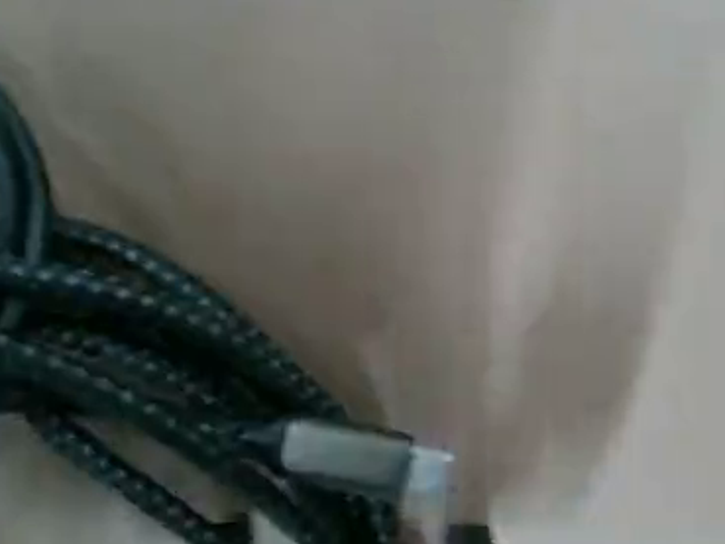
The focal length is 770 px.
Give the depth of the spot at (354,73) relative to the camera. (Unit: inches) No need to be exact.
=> about 5 in
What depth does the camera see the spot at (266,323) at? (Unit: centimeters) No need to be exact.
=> about 14 cm
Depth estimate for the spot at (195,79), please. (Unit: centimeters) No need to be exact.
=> about 13 cm
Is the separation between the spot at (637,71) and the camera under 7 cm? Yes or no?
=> no
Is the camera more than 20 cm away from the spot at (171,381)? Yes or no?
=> no
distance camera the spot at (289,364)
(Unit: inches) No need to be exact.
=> about 5 in
